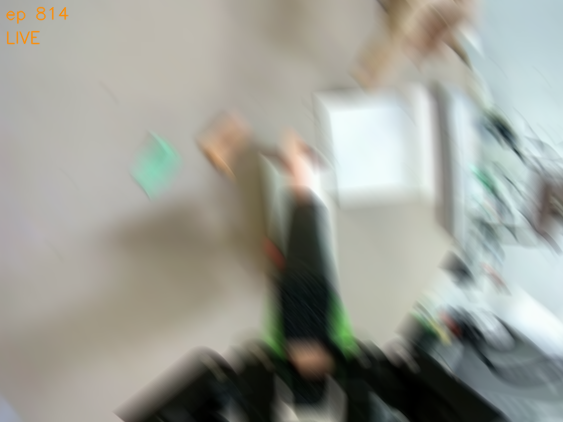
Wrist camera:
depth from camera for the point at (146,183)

18.8 cm

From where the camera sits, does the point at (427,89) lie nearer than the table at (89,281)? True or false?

false

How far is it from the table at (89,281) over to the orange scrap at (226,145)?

13.5 cm

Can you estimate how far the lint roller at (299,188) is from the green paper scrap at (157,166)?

9.2 cm

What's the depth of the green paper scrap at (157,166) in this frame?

19.2 cm

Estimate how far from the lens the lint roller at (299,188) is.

18.0 cm

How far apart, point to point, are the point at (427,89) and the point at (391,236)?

32.0 cm

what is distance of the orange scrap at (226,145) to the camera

23.0 cm

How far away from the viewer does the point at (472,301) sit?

85.8 cm

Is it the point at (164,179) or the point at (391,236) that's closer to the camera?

the point at (164,179)

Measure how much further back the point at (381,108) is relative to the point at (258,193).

4.2 cm

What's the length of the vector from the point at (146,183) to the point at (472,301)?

100.2 cm

